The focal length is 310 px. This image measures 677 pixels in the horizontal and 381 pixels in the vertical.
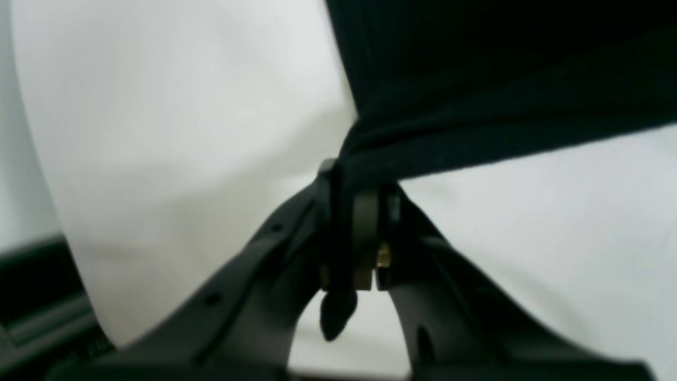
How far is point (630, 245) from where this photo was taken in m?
0.137

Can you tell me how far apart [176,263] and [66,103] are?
19.1cm

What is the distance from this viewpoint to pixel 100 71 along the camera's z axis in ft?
0.949

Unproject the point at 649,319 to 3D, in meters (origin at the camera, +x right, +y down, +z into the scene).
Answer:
(0.152, 0.063, 0.139)

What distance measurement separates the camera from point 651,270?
13.5cm

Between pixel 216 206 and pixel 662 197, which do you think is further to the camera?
pixel 216 206

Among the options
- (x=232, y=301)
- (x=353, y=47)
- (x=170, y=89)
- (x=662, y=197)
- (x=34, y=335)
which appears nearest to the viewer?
(x=232, y=301)

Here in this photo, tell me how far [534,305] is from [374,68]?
0.159 m

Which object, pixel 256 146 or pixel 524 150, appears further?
pixel 256 146

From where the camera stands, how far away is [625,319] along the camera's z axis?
144mm

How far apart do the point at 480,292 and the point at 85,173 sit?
383 mm

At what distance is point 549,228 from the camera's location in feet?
0.502

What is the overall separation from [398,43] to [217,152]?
6.61 inches

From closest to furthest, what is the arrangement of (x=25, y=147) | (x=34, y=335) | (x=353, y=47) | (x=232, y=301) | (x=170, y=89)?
(x=232, y=301) < (x=353, y=47) < (x=170, y=89) < (x=25, y=147) < (x=34, y=335)

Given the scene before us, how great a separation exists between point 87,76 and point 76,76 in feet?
0.053

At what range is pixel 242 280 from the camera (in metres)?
0.067

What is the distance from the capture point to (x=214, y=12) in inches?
9.06

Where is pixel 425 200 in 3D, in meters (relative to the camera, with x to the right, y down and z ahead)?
(0.053, 0.006, 0.182)

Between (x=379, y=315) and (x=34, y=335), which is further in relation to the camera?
(x=34, y=335)

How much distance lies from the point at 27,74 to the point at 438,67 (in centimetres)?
41.6

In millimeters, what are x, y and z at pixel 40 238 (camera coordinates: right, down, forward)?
(-412, 67, 437)

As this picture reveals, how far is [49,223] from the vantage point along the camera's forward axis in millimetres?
443

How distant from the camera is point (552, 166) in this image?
0.147 metres
